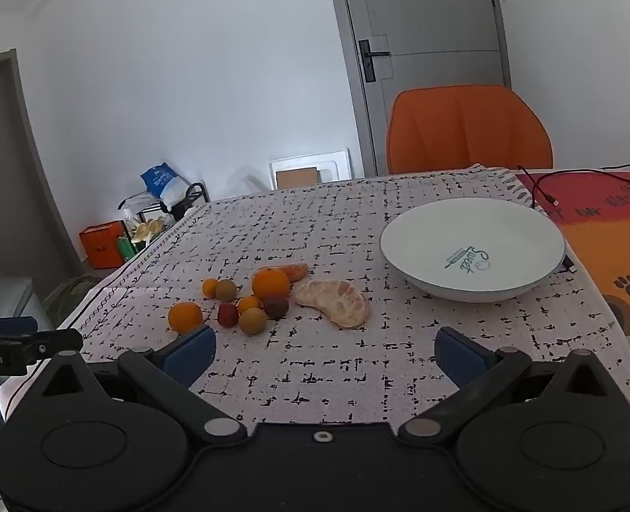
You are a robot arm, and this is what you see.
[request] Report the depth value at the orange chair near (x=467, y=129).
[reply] 0.828 metres
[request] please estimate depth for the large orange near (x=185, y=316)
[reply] 0.338 metres
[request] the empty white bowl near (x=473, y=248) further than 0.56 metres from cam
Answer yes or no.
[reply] No
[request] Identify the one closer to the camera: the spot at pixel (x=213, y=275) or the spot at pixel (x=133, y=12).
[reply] The spot at pixel (x=213, y=275)
